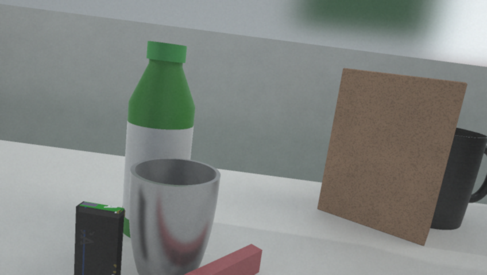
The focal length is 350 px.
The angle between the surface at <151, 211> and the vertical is 1 degree.
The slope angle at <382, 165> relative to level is 90 degrees.
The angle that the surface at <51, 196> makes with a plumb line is 90 degrees.
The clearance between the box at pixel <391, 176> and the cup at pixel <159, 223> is 165 mm.
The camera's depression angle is 12 degrees.
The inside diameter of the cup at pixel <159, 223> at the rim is 54 mm.
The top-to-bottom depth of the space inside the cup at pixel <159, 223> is 67 mm.
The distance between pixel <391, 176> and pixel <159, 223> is 235 mm.
